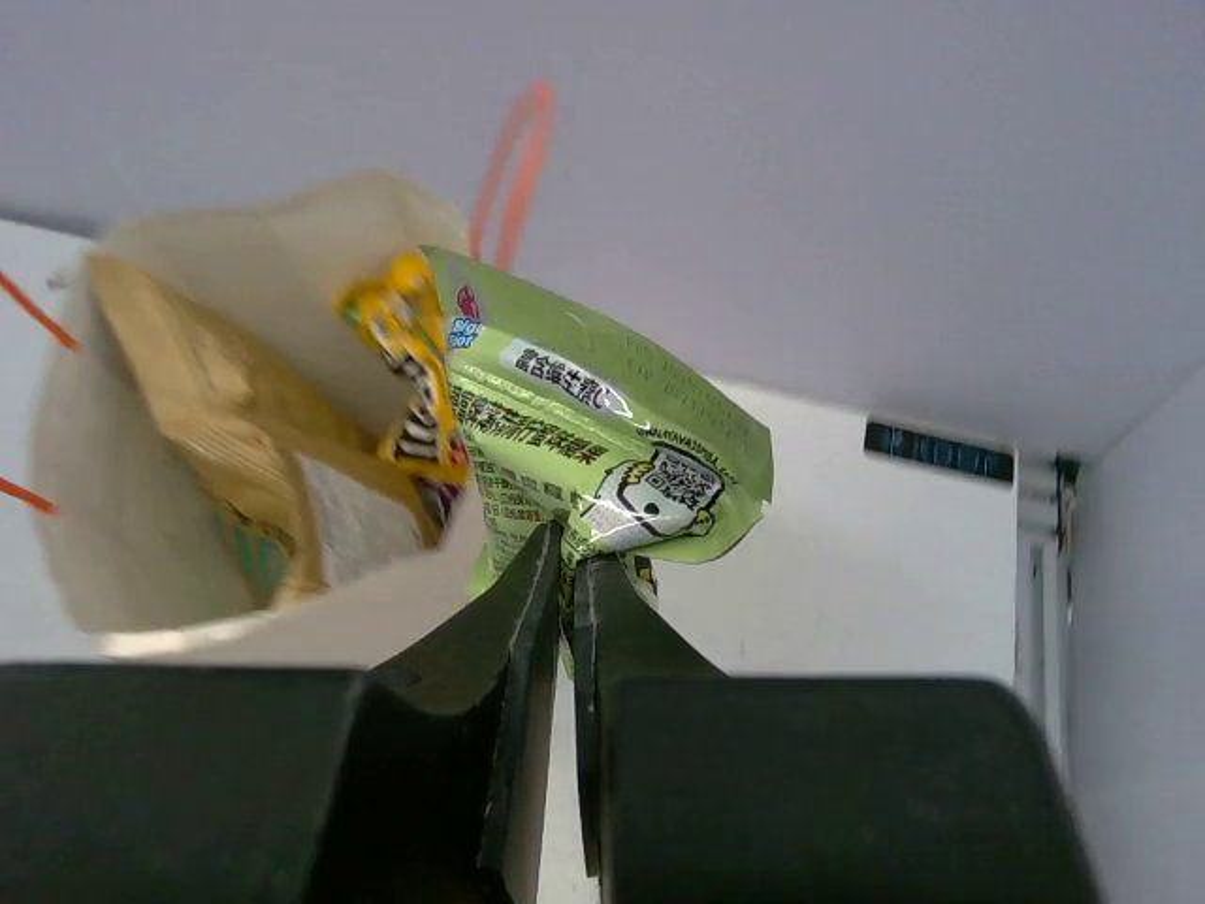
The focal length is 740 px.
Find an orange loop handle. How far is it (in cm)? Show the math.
Pixel: (533, 108)
Edges: (487, 164), (538, 180)
Size in the image = √((538 - 487)² + (180 - 164)²) = 53 px
Actual size ≈ 3.5 cm
Depth = focal length × actual size / size in the image = 740 × 3.5 / 53 = 48.9 cm
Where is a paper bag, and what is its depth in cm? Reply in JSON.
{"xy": [144, 573], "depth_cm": 28.8}
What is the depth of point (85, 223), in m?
0.68
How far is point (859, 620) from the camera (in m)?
0.49
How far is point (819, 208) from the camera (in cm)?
44.6
